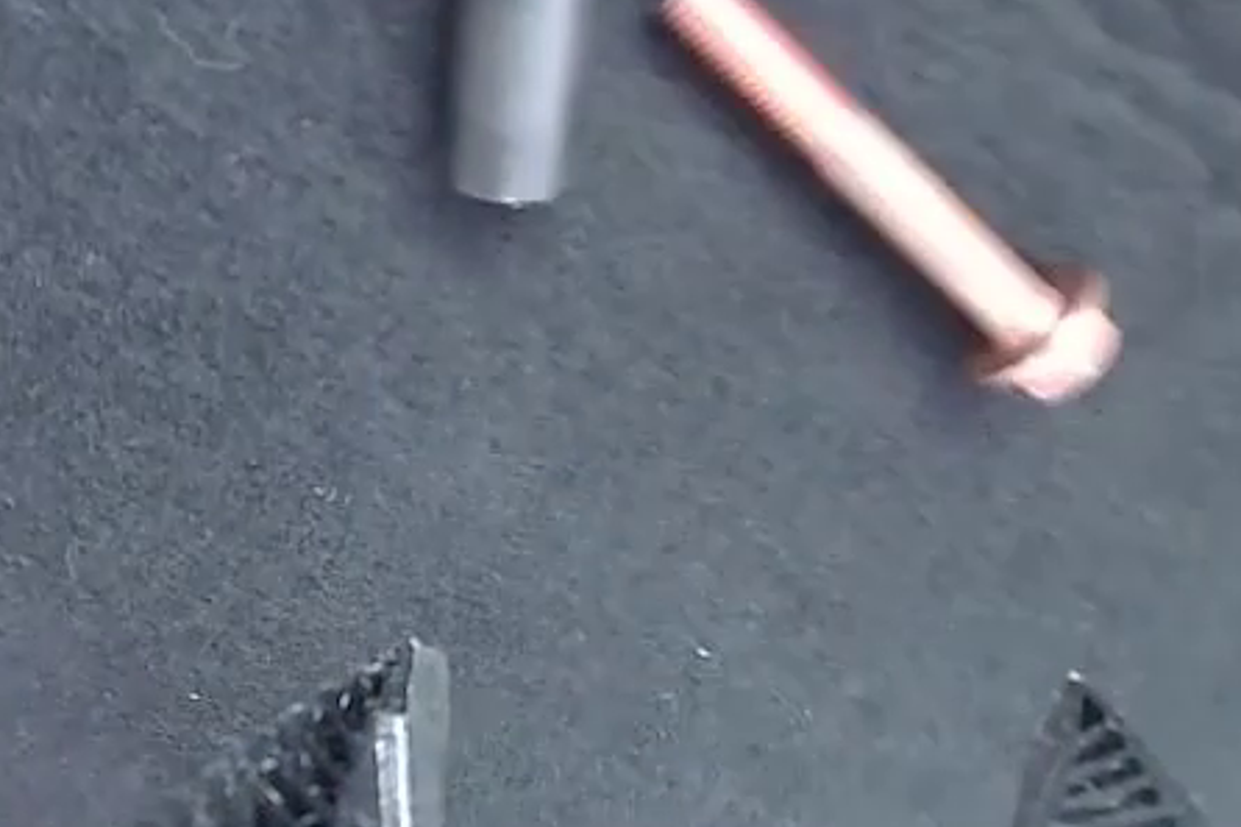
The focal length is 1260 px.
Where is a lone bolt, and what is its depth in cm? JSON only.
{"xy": [889, 176], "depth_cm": 16.9}
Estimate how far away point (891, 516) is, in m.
0.205
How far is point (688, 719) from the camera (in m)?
0.227
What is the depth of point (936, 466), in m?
0.200
